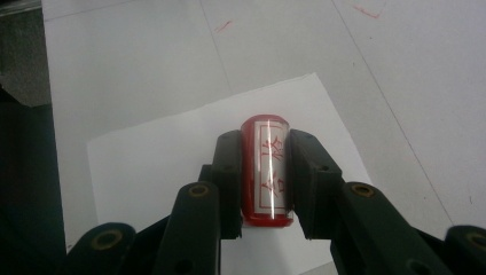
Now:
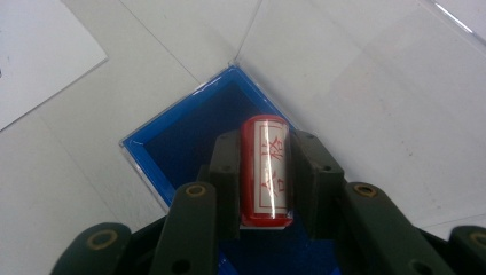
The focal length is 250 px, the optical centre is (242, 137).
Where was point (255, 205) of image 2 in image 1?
moved
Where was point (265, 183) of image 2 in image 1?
moved
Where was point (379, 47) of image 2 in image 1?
out of view
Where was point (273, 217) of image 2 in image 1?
moved
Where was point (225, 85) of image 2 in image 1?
out of view
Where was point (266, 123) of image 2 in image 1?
moved
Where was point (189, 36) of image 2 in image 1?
out of view
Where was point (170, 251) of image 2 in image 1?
on the gripper
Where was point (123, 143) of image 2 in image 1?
out of view
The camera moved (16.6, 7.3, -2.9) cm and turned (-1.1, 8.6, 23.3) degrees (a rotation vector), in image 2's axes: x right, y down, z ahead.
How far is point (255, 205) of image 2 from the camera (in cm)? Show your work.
In image 1: it moved, so can't triangulate
Depth ≈ 8.3 cm
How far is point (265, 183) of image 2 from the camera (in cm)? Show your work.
In image 1: it moved, so can't triangulate
Depth ≈ 8.5 cm
